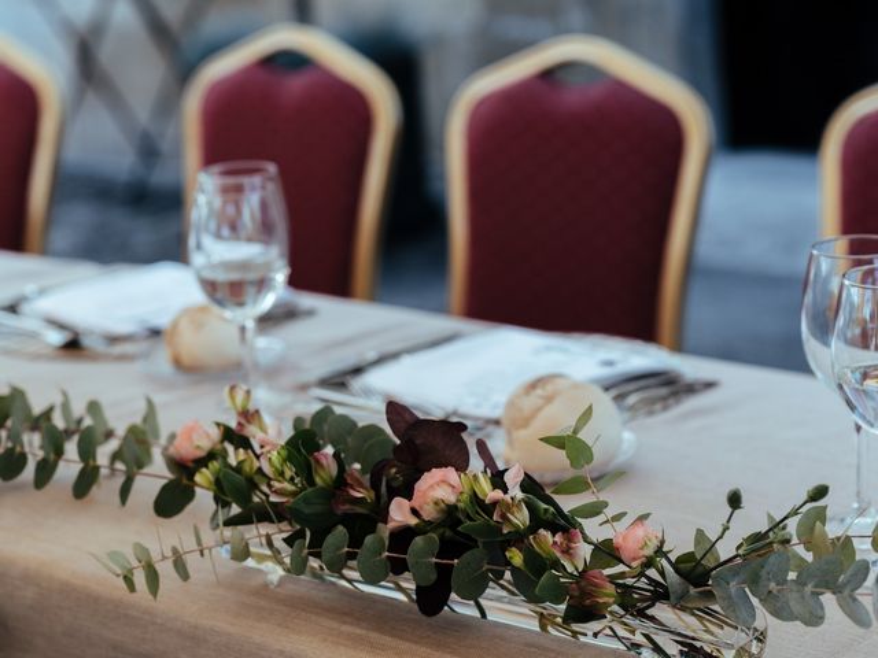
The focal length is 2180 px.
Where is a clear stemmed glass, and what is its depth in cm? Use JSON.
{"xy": [240, 243], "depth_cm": 180.6}
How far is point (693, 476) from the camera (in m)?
1.62
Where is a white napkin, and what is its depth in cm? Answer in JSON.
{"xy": [506, 369], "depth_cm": 184.0}
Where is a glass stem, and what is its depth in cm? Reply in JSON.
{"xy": [248, 351], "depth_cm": 181.8}
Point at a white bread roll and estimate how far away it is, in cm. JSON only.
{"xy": [559, 418], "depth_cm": 157.9}
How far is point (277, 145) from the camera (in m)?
2.72
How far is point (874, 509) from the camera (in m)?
1.52
